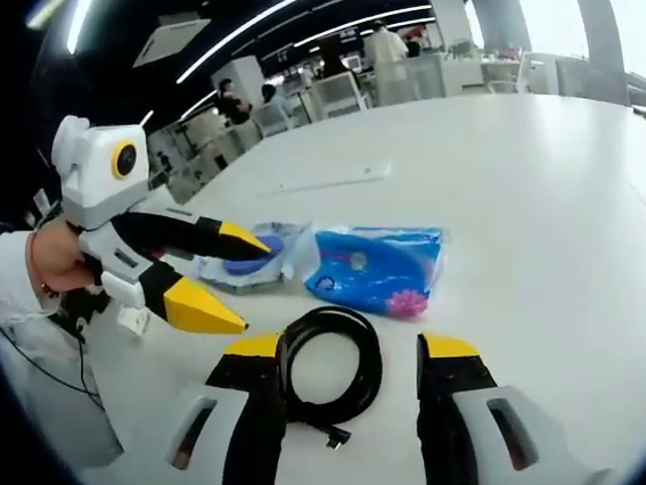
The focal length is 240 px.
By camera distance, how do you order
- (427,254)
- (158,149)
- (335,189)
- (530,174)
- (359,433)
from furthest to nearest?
(158,149) → (335,189) → (530,174) → (427,254) → (359,433)

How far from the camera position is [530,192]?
0.223 m

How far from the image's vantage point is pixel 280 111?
102.41 inches

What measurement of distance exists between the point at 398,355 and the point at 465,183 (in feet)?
0.833

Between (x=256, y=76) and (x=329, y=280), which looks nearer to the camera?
(x=329, y=280)

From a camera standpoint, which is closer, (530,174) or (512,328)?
(512,328)

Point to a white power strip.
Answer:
(333,177)

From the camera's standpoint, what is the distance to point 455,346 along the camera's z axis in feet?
0.271

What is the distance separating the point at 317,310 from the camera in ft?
0.743

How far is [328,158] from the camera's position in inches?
21.43

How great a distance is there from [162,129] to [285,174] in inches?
218.74

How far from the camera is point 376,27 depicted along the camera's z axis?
1742mm

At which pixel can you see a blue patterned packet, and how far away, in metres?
(373, 270), 0.232 metres

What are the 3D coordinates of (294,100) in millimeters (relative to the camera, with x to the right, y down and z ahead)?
(-459, -2050, 3062)

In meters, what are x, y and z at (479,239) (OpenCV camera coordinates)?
(0.163, -0.001, 0.215)

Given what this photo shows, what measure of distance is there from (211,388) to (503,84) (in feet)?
9.055

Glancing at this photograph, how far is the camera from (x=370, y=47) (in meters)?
1.924

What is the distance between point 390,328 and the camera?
0.190 metres

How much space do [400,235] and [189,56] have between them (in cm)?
544.9
